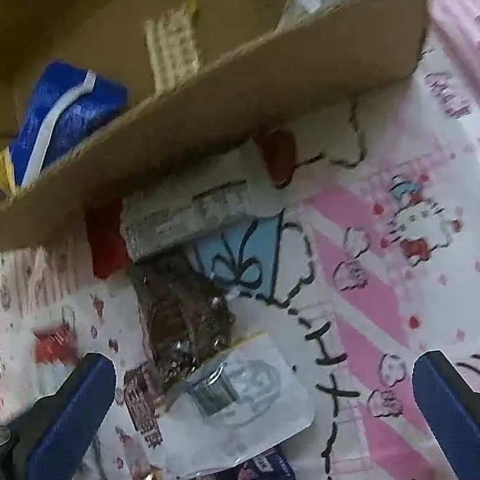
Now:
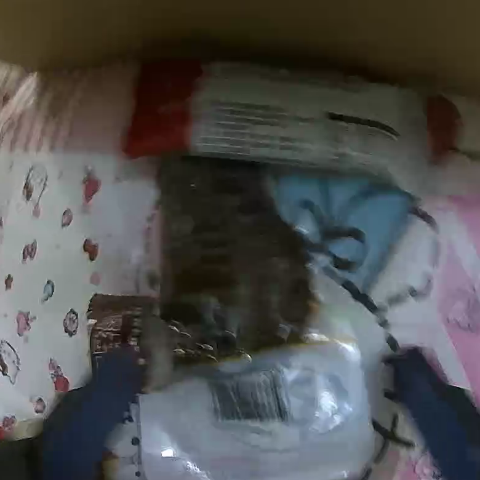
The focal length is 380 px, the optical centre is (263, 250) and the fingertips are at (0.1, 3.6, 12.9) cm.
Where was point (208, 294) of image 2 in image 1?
[168, 339]
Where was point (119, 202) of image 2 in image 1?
[117, 308]
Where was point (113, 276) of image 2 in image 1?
[131, 355]
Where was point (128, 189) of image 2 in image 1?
[120, 298]
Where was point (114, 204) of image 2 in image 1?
[115, 311]
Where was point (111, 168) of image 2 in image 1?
[105, 289]
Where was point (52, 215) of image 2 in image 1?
[85, 334]
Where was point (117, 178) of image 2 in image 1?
[111, 294]
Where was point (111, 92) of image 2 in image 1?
[84, 241]
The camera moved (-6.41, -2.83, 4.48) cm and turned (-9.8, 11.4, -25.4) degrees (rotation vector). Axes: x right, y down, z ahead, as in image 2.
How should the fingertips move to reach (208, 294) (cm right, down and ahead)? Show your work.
Match in image 1: (168, 339)
Lens distortion: small
Corrected for the turn = (168, 339) rotated by (9.8, -11.4, 25.4) degrees = (69, 209)
Parallax in x = 69 - 208 = -139 px
Pixels from centre = 69 - 263 = -194 px
Depth = (focal length · move right - pixels from centre · move ahead) / parallax = (380 · (-6.41) - (-194) · 4.48) / (-139) = (-2435.8 - (-869.12)) / (-139) = -1566.68 / (-139) = 11.3 cm
Right of the camera = (x - centre x) · depth / focal length = (208 - 263) · 11.3 / 380 = -1.6 cm
Down from the camera = (y - centre y) · depth / focal length = (294 - 250) · 11.3 / 380 = 1.3 cm
Offset = (right, down, depth) - fingertips = (-1.6, 1.3, 11.3) - (0.1, 3.6, 12.9) = (-1.7, -2.3, -1.6) cm
Is that point where the fingertips would close? no
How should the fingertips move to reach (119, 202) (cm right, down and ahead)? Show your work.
Match in image 1: (117, 308)
Lens distortion: too large to triangulate
Estimated depth ≈ 13.8 cm
Right of the camera ≈ -5.5 cm
Down from the camera ≈ -1.8 cm
Offset = (right, down, depth) - fingertips = (-5.5, -1.8, 13.8) - (0.1, 3.6, 12.9) = (-5.6, -5.4, 0.9) cm
Is that point where the fingertips would close? no
